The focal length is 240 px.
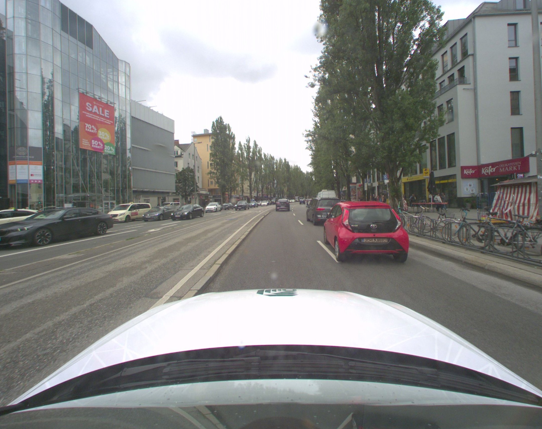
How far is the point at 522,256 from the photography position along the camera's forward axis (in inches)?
220

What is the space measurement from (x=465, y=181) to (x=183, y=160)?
6336 cm

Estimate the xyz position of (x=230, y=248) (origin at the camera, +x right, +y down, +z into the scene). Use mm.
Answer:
(-1169, 960, 7113)

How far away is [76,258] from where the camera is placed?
657 centimetres

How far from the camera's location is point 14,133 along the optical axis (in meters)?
24.6

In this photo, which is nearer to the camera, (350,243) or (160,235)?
(350,243)

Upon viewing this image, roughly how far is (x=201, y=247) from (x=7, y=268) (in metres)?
4.37

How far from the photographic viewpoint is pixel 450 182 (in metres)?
25.9

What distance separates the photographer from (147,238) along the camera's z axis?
32.4ft

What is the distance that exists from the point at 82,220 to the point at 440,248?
14704mm

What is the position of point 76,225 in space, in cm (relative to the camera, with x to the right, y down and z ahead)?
(-909, 45, 1155)

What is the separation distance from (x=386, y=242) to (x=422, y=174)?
31155mm

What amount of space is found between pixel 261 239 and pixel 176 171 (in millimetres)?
65706

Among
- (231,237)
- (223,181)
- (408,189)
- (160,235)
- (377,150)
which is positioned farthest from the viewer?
(223,181)

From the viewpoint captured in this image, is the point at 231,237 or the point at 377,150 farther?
the point at 377,150

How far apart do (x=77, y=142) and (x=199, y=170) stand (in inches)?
1986

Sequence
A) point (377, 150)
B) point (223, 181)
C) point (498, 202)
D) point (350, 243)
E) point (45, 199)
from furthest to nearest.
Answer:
point (223, 181), point (45, 199), point (377, 150), point (498, 202), point (350, 243)

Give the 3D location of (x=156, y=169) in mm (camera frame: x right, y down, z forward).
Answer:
(-23431, -9237, 49578)

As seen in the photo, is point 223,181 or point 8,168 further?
point 223,181

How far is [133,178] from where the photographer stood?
1738 inches

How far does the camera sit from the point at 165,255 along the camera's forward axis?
6.39 metres

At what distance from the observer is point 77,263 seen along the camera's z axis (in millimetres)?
5973

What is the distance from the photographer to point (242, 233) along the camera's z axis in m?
10.2
